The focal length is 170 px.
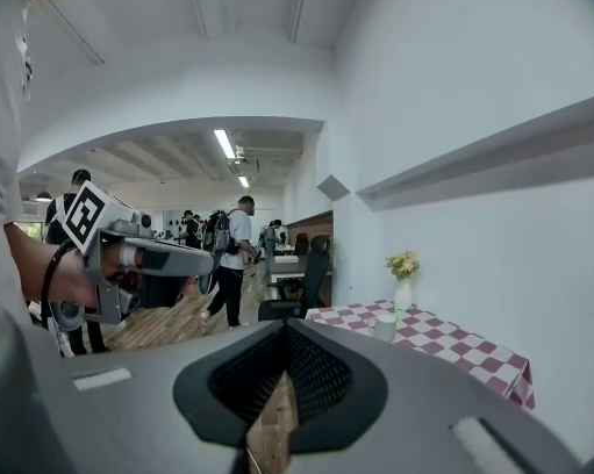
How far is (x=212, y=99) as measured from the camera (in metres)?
1.198

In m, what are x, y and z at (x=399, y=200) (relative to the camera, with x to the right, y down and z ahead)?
(0.662, -0.235, 1.037)

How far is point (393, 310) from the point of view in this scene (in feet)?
2.813

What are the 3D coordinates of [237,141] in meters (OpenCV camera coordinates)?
(-1.302, -2.129, 3.474)

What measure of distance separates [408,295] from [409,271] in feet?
0.465

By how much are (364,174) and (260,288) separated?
304.5cm

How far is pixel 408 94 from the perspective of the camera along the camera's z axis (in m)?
0.633

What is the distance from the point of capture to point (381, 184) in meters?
1.029

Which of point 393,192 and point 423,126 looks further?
point 393,192

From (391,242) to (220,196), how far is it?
5607mm

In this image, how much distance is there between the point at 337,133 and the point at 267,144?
2928 millimetres

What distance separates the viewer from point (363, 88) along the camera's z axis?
0.999 m

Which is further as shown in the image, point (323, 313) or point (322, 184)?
point (322, 184)

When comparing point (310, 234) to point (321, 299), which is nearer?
point (321, 299)

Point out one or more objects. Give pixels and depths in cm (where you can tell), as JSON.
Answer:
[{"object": "red-and-white checked table", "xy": [448, 344]}, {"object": "white cup", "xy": [384, 325], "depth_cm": 59.6}]

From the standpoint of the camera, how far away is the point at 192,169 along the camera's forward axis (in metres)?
5.180

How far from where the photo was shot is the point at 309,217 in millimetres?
3118

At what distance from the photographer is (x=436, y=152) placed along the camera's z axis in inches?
22.38
